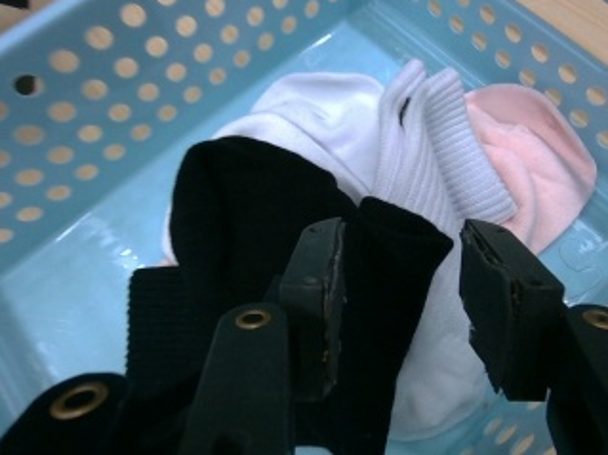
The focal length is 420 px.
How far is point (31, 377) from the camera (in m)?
0.182
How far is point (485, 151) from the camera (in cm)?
17.5
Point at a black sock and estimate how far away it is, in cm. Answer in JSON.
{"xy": [241, 217], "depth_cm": 17.3}
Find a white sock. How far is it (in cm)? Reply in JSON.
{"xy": [441, 132], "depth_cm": 16.8}
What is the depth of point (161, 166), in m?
0.210
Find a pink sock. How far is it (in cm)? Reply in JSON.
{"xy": [536, 160], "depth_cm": 18.1}
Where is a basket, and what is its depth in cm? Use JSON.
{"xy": [107, 84], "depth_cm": 16.7}
